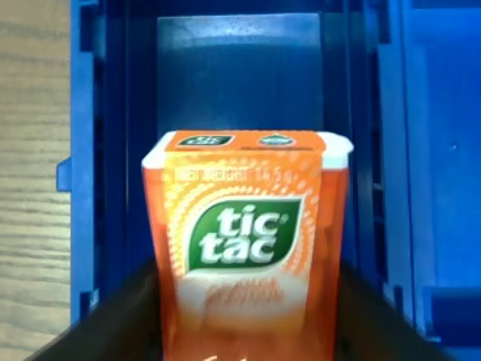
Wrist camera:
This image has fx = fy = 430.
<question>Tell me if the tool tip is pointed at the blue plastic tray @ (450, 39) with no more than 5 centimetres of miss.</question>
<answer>no</answer>
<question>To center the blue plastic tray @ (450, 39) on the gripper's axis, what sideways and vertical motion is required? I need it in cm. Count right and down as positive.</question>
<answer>(9.5, -2.0)</answer>
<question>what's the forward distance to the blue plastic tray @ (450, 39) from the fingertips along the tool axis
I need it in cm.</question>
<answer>14.1</answer>
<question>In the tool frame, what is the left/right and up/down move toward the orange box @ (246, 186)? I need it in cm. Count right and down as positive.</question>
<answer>(0.1, -3.1)</answer>
